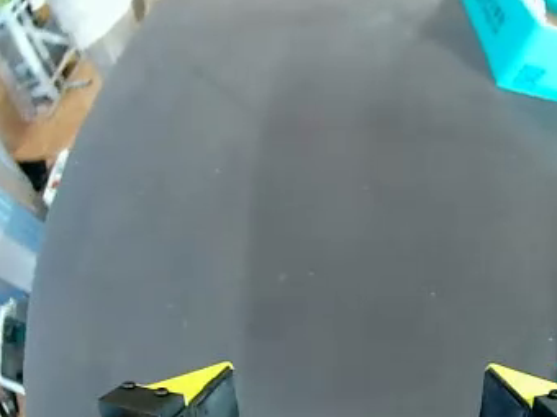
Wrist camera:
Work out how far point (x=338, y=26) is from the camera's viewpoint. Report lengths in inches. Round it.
20 in
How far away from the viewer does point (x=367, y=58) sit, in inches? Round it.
19 in
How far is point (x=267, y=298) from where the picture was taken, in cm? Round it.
33 cm
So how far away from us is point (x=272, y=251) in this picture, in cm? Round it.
35 cm
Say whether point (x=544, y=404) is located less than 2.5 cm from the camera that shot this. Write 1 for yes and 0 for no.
0
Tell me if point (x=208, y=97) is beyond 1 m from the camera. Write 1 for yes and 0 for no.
0
